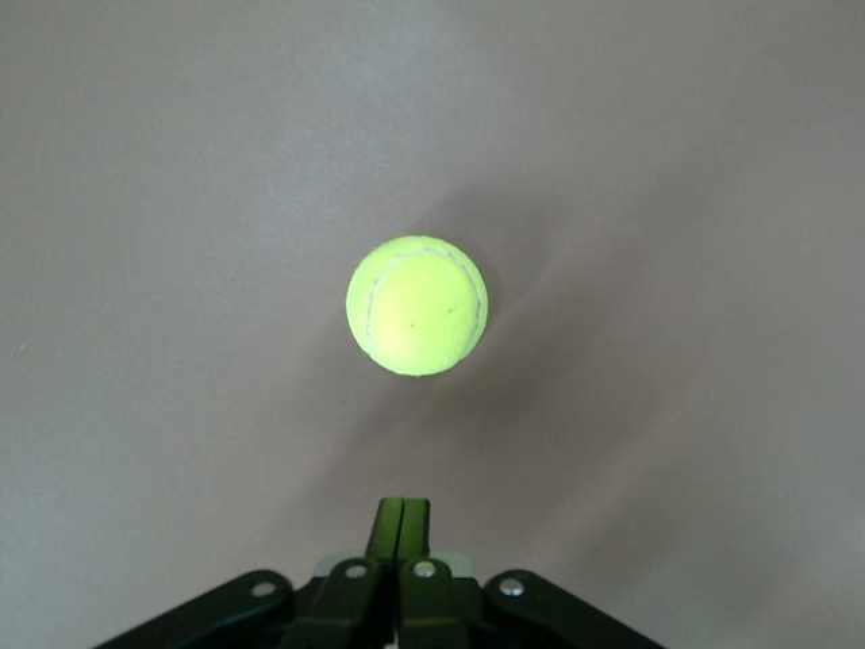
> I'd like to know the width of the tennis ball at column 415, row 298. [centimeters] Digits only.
6.4
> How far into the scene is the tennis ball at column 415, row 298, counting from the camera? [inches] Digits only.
8.8
